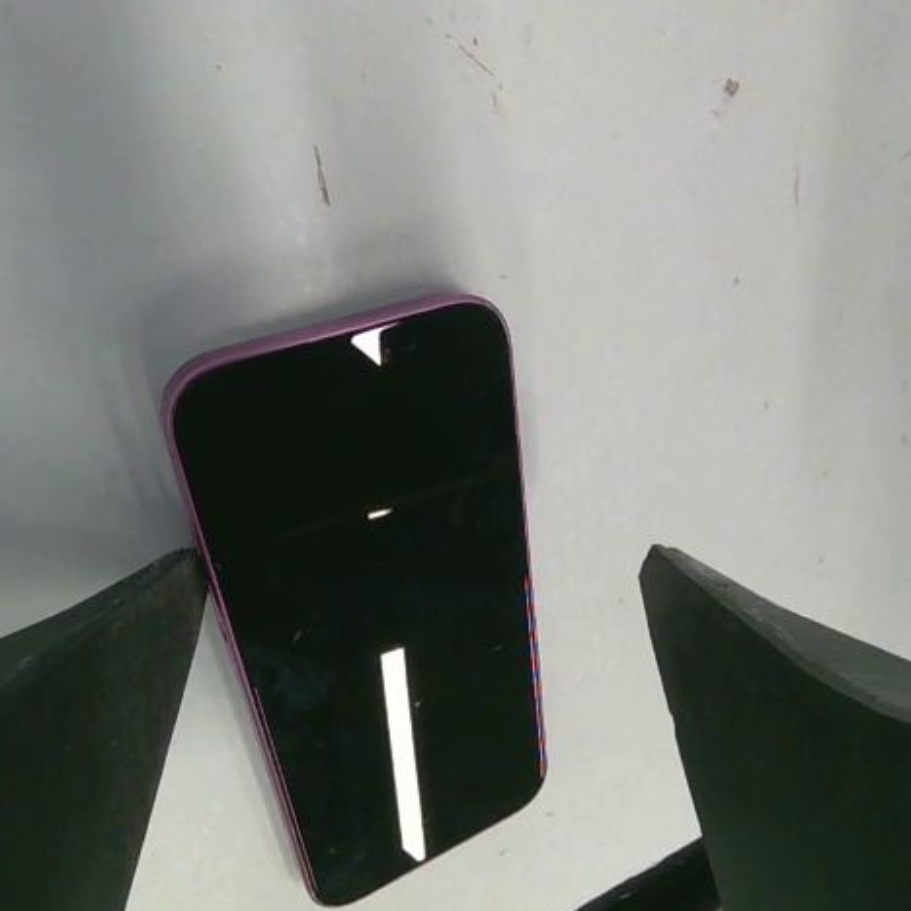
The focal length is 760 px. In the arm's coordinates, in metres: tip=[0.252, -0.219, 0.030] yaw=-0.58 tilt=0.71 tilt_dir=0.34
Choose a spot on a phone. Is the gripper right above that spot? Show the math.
Phone: pixel (346, 451)
Where the gripper would land: (385, 520)
Offset right in the image ≈ -0.008 m
Offset up in the image ≈ 0.016 m
Image right, in the arm's axes = (cos(yaw), sin(yaw)) = (cos(-0.58), sin(-0.58)) = (0.836, -0.548)
Image up, in the arm's axes = (-sin(yaw), cos(yaw)) = (0.548, 0.836)
Move = offset right × image right + offset up × image up = -0.008 × (0.836, -0.548) + 0.016 × (0.548, 0.836) = (0.002, 0.018) m
Target = tip + move = (0.252, -0.219) + (0.002, 0.018) = (0.254, -0.201) m
Length of the move = √(0.002² + 0.018²) = 0.018 m
Lined up (within 0.02 m)? 0.018 < 0.02, so yes
